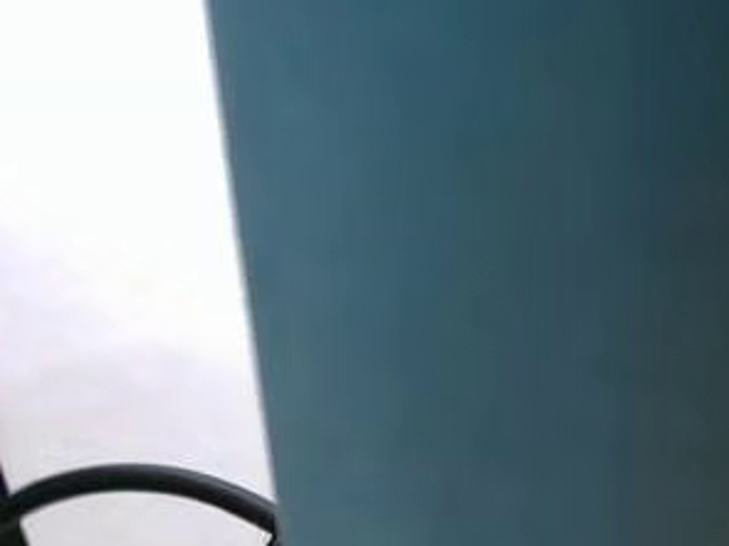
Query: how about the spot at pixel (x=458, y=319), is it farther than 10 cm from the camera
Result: No
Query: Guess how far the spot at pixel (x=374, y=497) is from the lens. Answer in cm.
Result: ~5.1 cm
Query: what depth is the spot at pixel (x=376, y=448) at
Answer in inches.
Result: ~2.0 in
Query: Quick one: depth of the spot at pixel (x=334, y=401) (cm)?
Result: ~5.2 cm
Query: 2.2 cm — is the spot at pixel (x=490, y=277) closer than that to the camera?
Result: No
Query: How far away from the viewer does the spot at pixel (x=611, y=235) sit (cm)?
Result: ~4.0 cm
